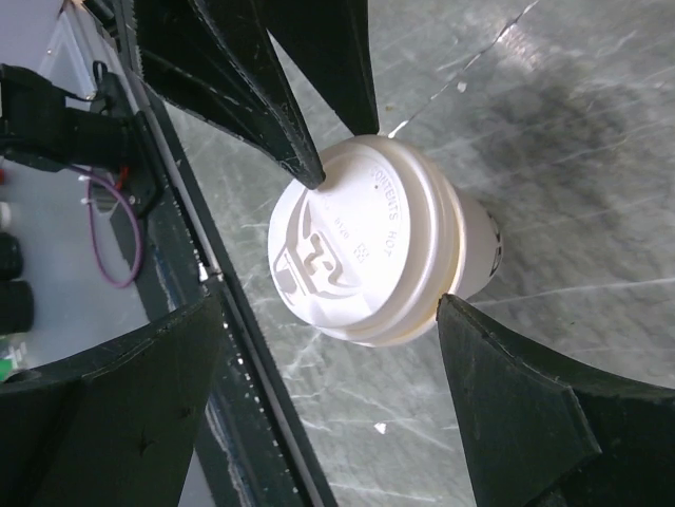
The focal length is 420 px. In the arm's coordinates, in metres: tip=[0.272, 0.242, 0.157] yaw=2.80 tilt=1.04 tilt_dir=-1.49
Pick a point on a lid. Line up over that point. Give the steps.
Lid: pixel (353, 254)
Going straight down, the gripper lands at: (354, 299)
Gap right in the picture ≈ -0.002 m
Gap up in the picture ≈ 0.018 m
Picture right, in the arm's axes = (cos(yaw), sin(yaw)) = (cos(2.80), sin(2.80)) = (-0.942, 0.335)
Picture up, in the arm's axes = (-sin(yaw), cos(yaw)) = (-0.335, -0.942)
Move = gap right × picture right + gap up × picture up = -0.002 × (-0.942, 0.335) + 0.018 × (-0.335, -0.942) = (-0.004, -0.018) m
New position = tip + move = (0.272, 0.242) + (-0.004, -0.018) = (0.268, 0.224) m
Length of the move = √((-0.004)² + (-0.018)²) = 0.018 m
Lined up to begin with (within 0.02 m)? 0.018 < 0.02, so yes
